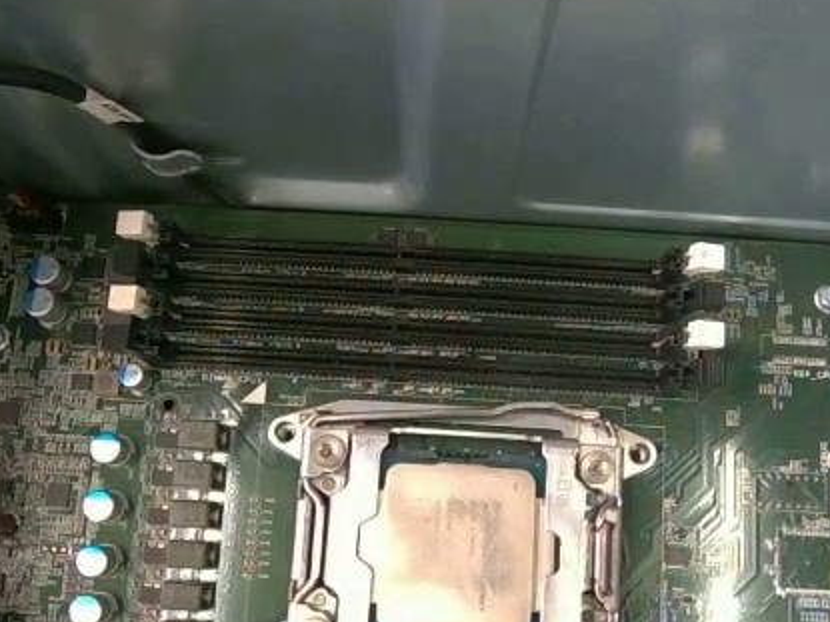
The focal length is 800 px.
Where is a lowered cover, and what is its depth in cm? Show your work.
Location: (601, 541)
Opposite edges: (293, 546), (621, 556)
Apparent size = sqrt((621 - 293)**2 + (556 - 546)**2) = 328 px
Physical size ~ 8.3 cm
Depth = focal length * physical size / apparent size = 800 * 8.3 / 328 = 20.2 cm
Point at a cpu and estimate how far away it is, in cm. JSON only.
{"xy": [453, 549], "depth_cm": 19.9}
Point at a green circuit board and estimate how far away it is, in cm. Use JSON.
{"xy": [793, 541], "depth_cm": 20.8}
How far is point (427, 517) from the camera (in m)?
0.200
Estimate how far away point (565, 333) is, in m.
0.212
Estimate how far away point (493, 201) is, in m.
0.212
